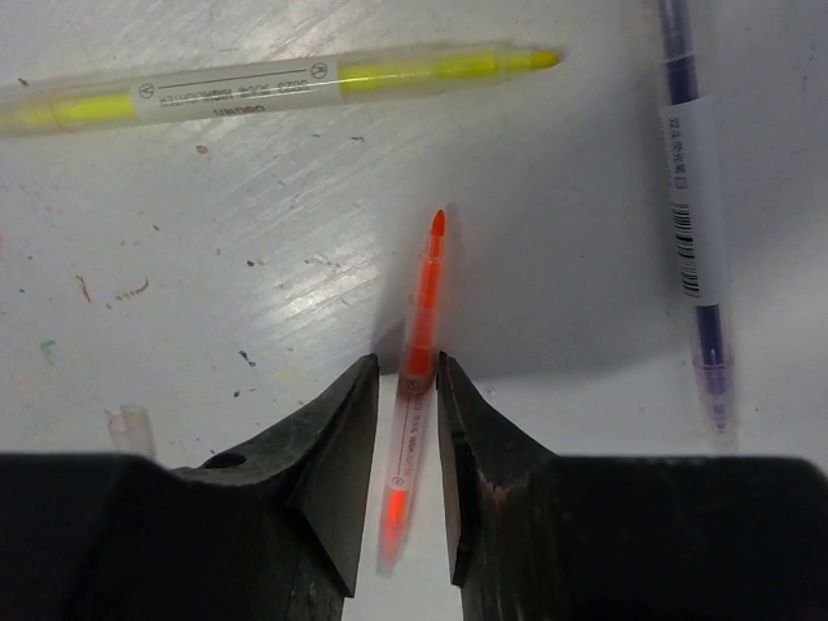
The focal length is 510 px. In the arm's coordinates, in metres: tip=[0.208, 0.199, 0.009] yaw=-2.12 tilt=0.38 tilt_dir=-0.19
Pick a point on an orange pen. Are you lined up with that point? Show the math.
Orange pen: at (415, 384)
Spot straight below the gripper: (406, 369)
Offset right in the picture ~ 0.003 m
Offset up in the picture ~ -0.005 m
Picture right, in the arm's axes = (cos(yaw), sin(yaw)) = (cos(-2.12), sin(-2.12)) = (-0.522, -0.853)
Picture up, in the arm's axes = (-sin(yaw), cos(yaw)) = (0.853, -0.522)
Move = offset right * picture right + offset up * picture up = 0.003 * (-0.522, -0.853) + (-0.005) * (0.853, -0.522) = (-0.006, 0.000) m
Target = tip + move = (0.208, 0.199) + (-0.006, 0.000) = (0.202, 0.199) m
Distance to move = sqrt((-0.006)**2 + 0.000**2) = 0.006 m
Lined up (within 0.02 m)? 0.006 < 0.02, so yes
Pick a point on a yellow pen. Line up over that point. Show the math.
Yellow pen: at (326, 80)
Spot straight below the gripper: (406, 369)
Offset right in the picture ~ -0.016 m
Offset up in the picture ~ 0.078 m
Picture right, in the arm's axes = (cos(yaw), sin(yaw)) = (cos(-2.12), sin(-2.12)) = (-0.522, -0.853)
Picture up, in the arm's axes = (-sin(yaw), cos(yaw)) = (0.853, -0.522)
Move = offset right * picture right + offset up * picture up = -0.016 * (-0.522, -0.853) + 0.078 * (0.853, -0.522) = (0.075, -0.027) m
Target = tip + move = (0.208, 0.199) + (0.075, -0.027) = (0.283, 0.172) m
Distance to move = sqrt(0.075**2 + (-0.027)**2) = 0.080 m
Lined up before moving (within 0.02 m)? 0.080 >= 0.02, so no
